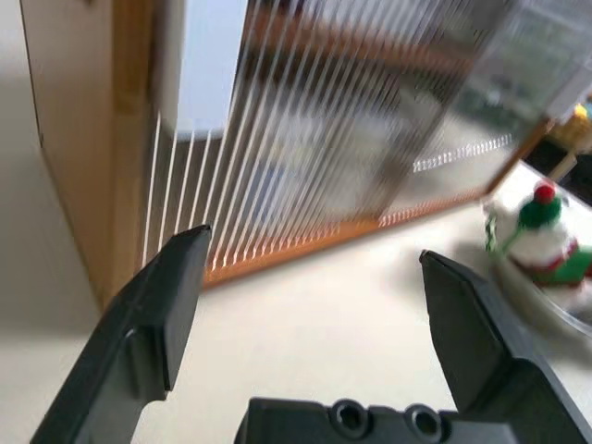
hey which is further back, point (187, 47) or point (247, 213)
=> point (247, 213)
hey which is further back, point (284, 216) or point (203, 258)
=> point (284, 216)
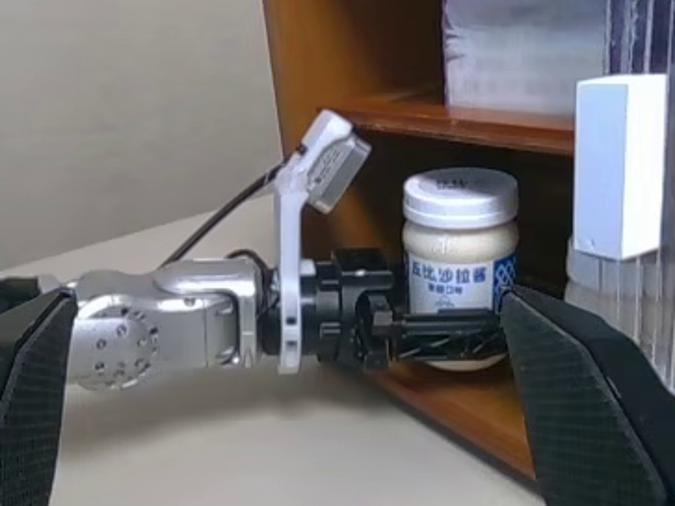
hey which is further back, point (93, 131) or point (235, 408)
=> point (93, 131)
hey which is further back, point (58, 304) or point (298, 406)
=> point (298, 406)
